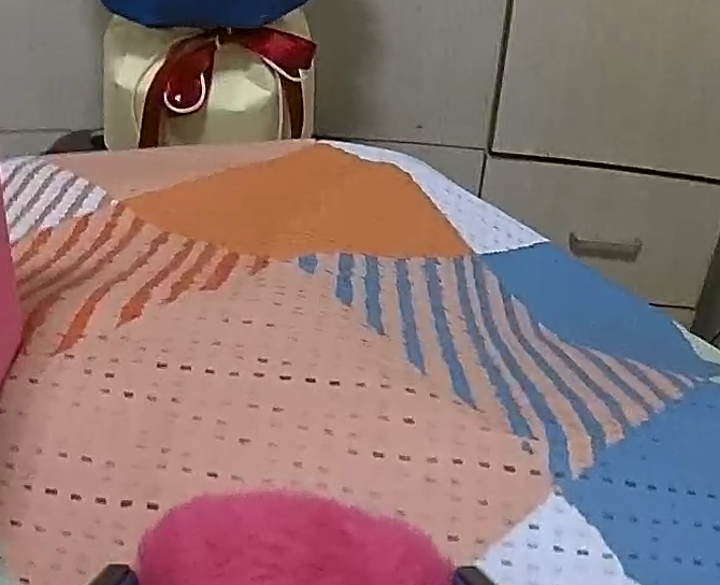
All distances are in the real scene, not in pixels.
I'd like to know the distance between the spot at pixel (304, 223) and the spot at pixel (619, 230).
Somewhere around 29.5 inches.
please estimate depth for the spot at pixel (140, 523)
I'd say 7.2 inches.
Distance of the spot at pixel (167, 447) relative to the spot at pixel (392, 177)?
Best guess: 8.4 inches.
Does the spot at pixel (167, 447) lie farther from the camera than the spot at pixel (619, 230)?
no
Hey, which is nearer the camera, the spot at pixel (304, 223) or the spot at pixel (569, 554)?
The spot at pixel (569, 554) is the nearer one.
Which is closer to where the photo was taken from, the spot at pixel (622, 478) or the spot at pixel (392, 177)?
The spot at pixel (622, 478) is closer to the camera.
